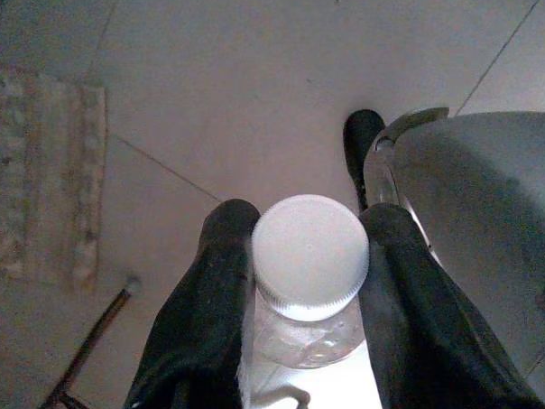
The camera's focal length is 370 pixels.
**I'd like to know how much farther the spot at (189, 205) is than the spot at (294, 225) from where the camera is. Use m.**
0.601 meters.

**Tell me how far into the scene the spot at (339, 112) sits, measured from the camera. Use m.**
0.603 meters.

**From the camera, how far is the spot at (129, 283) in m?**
0.753 meters.

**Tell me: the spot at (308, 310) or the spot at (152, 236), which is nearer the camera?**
The spot at (308, 310).

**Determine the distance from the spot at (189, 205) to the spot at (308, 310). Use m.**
0.629 meters.

